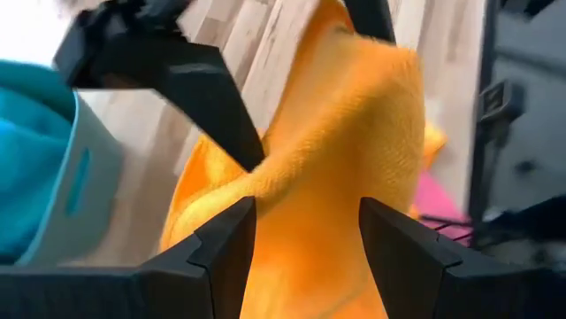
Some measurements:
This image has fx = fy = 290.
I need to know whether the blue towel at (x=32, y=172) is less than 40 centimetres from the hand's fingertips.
yes
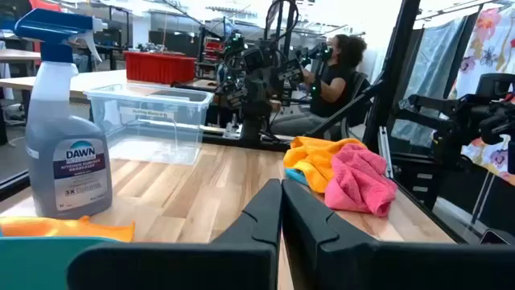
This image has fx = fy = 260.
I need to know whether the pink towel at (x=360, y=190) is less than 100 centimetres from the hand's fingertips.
yes
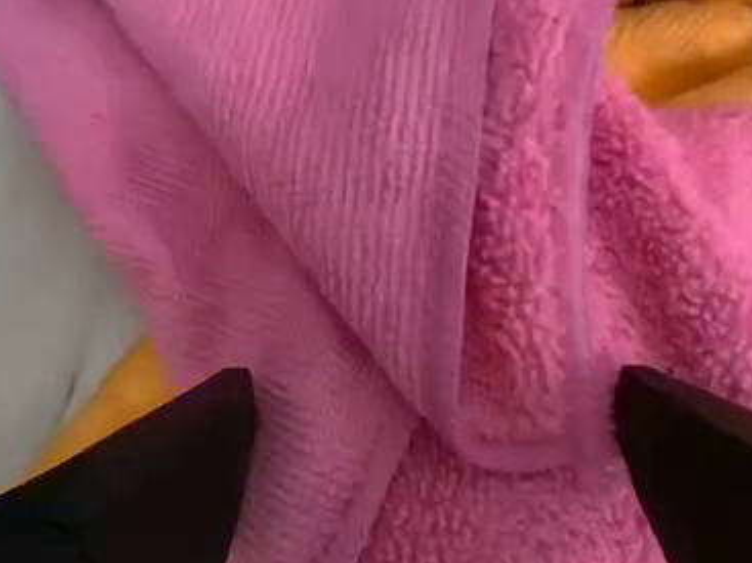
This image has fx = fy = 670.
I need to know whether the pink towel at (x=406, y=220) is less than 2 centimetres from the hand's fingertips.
no
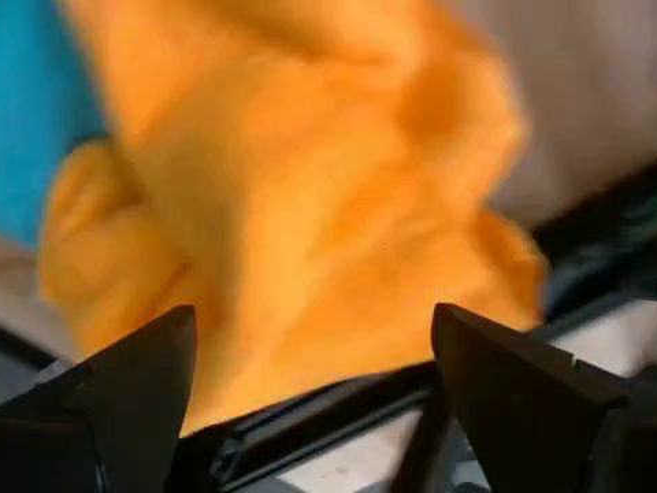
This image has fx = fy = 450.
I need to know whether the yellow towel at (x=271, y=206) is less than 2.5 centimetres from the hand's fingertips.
no
